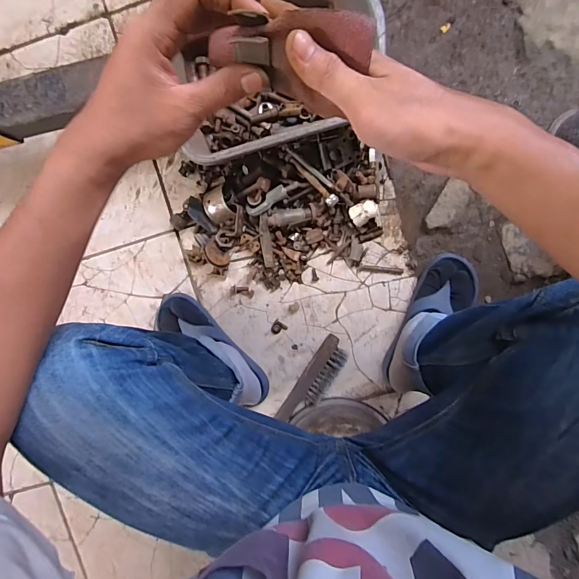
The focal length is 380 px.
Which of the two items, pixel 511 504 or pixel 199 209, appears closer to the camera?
pixel 511 504

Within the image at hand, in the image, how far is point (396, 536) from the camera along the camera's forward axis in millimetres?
307

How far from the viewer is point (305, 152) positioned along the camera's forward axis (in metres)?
0.664

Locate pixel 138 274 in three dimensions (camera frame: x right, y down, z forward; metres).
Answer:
(-0.286, -0.029, 0.728)

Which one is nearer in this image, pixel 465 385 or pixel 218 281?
pixel 465 385

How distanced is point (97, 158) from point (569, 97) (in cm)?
76.3

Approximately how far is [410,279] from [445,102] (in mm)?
513

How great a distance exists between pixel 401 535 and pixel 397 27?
0.741m

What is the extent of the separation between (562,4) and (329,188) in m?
0.482

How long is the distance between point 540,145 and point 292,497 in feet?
1.348

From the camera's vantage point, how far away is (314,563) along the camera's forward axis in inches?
10.80

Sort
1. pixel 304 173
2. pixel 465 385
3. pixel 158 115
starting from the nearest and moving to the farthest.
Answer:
pixel 158 115
pixel 465 385
pixel 304 173

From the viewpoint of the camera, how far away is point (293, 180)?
0.666 meters

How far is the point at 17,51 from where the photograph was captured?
2.325 ft

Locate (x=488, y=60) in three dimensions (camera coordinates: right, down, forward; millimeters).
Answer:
(341, -393, 652)

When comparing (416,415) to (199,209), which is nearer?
(416,415)

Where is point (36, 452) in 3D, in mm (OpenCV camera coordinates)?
(-181, 117, 276)

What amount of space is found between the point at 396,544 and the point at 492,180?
279 mm

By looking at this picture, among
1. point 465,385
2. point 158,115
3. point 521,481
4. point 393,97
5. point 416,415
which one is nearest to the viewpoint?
point 393,97

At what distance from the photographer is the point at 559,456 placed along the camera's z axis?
28.5cm

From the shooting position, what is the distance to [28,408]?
266 mm

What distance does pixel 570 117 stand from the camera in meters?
0.612

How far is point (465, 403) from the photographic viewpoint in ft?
1.169
